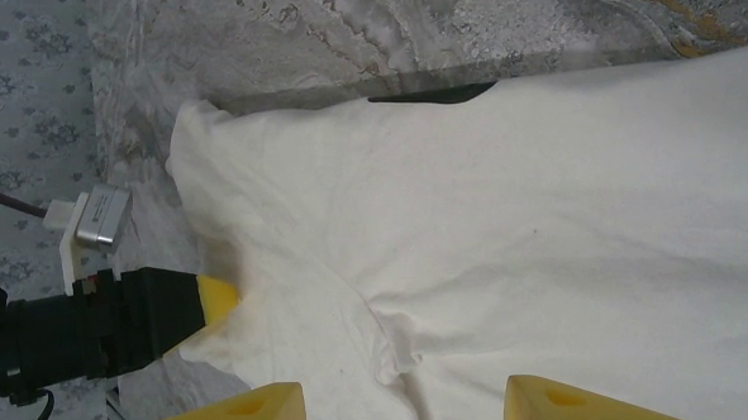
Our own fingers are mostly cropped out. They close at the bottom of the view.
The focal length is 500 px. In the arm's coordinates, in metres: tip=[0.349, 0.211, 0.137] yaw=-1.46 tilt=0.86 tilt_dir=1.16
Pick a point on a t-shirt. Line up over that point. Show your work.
T-shirt: at (562, 201)
Spot straight below the gripper: (638, 295)
Offset right in the image ~ -0.028 m
Offset up in the image ~ 0.033 m
Image right, in the arm's axes = (cos(yaw), sin(yaw)) = (cos(-1.46), sin(-1.46)) = (0.111, -0.994)
Image up, in the arm's axes = (-sin(yaw), cos(yaw)) = (0.994, 0.111)
Move = offset right * image right + offset up * image up = -0.028 * (0.111, -0.994) + 0.033 * (0.994, 0.111) = (0.030, 0.031) m
Target = tip + move = (0.349, 0.211) + (0.030, 0.031) = (0.379, 0.242) m
Length of the move = sqrt(0.030**2 + 0.031**2) = 0.043 m
Lined up to begin with (within 0.02 m)? 0.043 >= 0.02, so no
